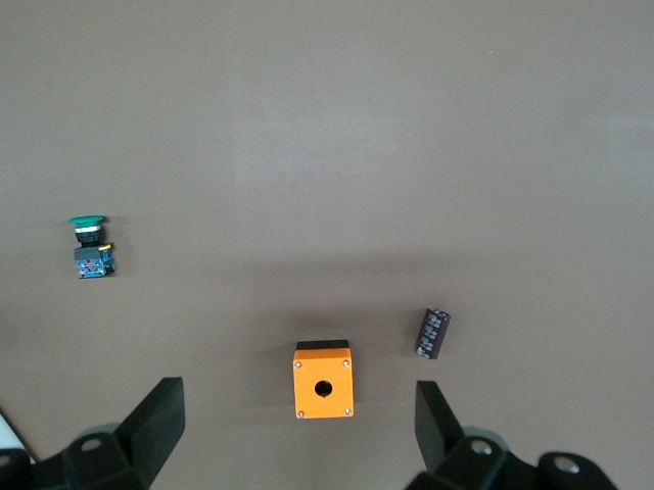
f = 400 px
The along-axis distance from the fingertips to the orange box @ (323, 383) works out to 31.9 centimeters.
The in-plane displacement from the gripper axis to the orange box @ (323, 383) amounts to 0.6 centimeters right and 15.1 centimeters down.
